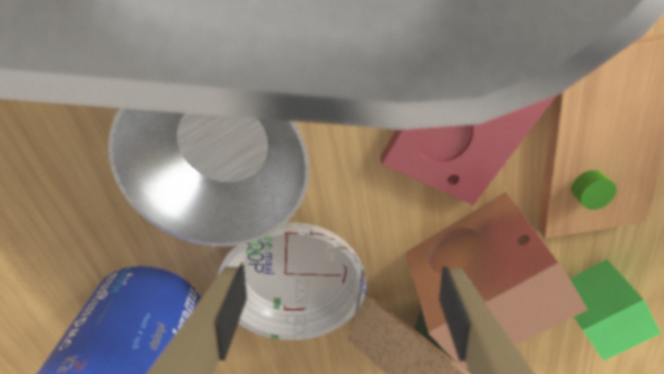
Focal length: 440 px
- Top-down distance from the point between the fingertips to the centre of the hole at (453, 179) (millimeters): 93 millimetres
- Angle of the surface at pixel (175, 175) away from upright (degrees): 39°
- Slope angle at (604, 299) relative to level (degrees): 90°
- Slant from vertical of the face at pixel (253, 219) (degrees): 32°
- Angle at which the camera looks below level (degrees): 61°
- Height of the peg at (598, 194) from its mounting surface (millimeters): 14 millimetres
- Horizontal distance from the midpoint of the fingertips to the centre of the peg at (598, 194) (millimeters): 186 millimetres
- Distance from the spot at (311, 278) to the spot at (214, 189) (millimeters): 106 millimetres
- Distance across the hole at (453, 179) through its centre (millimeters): 9 millimetres
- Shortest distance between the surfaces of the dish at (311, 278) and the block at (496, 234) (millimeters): 34 millimetres
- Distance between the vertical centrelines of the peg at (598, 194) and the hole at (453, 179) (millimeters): 97 millimetres
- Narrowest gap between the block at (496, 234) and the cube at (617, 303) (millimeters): 66 millimetres
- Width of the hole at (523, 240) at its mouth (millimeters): 8 millimetres
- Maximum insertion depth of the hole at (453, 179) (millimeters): 6 millimetres
